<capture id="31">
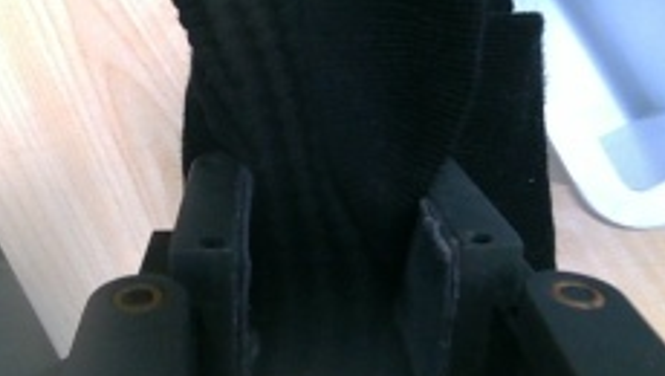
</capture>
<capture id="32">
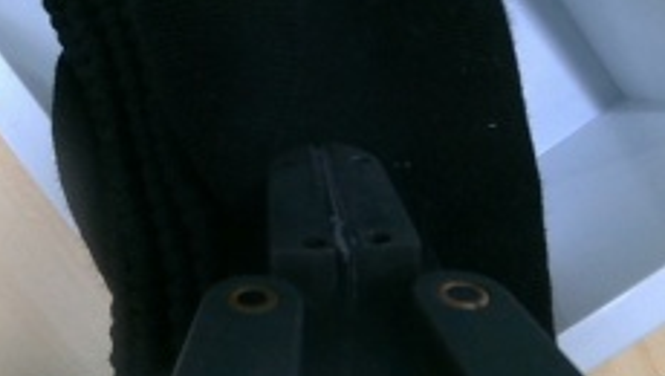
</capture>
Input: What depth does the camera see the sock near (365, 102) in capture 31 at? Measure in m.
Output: 0.095 meters.
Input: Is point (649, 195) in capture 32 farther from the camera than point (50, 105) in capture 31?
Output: No.
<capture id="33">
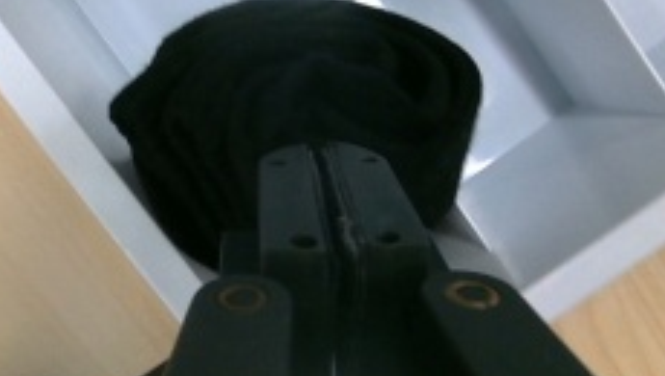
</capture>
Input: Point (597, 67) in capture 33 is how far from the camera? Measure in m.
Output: 0.188 meters.
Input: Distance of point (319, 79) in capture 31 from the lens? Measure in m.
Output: 0.095 meters.
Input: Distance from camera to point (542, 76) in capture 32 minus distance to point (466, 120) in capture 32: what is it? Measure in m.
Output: 0.092 meters.
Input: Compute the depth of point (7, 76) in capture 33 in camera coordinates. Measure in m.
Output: 0.123 meters.
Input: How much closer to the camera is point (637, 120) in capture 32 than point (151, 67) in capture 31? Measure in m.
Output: 0.051 meters.
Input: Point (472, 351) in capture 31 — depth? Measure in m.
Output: 0.079 meters.
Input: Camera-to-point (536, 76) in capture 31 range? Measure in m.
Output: 0.112 meters.
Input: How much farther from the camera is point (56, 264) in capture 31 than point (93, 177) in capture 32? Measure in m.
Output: 0.141 meters.
